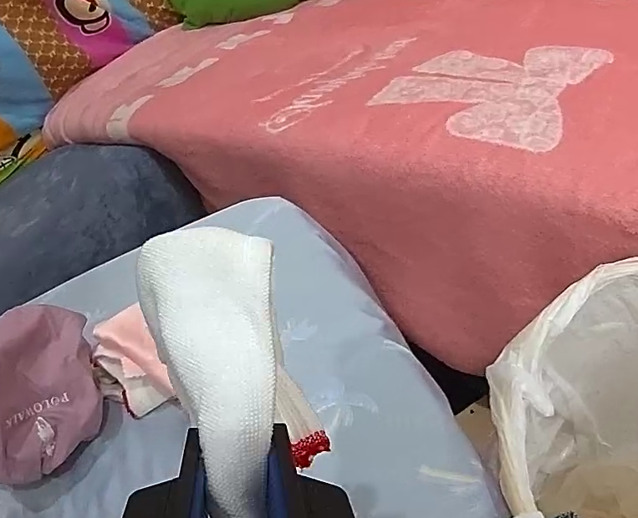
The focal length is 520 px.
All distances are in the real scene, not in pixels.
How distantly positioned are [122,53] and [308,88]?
0.71 m

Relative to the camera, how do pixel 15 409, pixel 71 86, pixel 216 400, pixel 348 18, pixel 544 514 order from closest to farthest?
pixel 216 400
pixel 15 409
pixel 544 514
pixel 348 18
pixel 71 86

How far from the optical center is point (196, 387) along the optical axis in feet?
0.34

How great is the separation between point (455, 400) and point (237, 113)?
42.8 centimetres

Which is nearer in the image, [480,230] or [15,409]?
[15,409]

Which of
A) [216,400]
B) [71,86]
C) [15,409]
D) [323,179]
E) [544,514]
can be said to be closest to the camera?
[216,400]

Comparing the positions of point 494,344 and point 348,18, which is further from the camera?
point 348,18

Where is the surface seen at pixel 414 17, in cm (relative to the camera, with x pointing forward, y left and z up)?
(78.2, -16.7, 39.7)

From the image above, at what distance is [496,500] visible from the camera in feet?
0.76

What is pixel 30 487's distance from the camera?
0.30 m

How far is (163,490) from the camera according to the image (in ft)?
0.28

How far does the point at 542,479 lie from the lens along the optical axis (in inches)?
14.95

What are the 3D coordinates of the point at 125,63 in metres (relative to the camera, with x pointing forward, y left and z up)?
(1.049, 0.415, 0.450)

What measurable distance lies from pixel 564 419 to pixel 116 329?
330mm

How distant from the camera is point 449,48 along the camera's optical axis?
630 millimetres

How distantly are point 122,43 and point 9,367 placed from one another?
3.372 ft

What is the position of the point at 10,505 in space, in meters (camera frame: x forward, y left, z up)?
(0.292, 0.218, -0.175)

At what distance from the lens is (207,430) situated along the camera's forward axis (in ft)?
0.33

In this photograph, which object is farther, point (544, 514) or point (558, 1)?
point (558, 1)

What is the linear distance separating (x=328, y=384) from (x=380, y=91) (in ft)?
1.18

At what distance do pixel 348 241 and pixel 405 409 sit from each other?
0.28 meters

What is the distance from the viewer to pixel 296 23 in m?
0.94

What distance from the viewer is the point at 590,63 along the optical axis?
1.661ft
